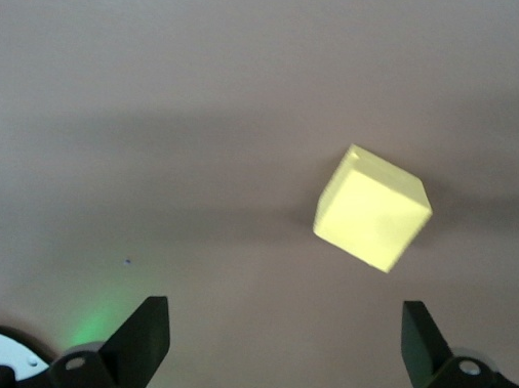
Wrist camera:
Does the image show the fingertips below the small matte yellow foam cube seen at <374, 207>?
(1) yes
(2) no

(1) yes

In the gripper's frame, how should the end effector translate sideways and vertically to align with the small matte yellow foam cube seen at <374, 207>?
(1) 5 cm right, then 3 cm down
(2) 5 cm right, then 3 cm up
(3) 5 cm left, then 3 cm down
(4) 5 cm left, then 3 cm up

(2) 5 cm right, then 3 cm up

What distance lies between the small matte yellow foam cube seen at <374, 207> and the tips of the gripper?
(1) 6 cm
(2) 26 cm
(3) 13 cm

(3) 13 cm

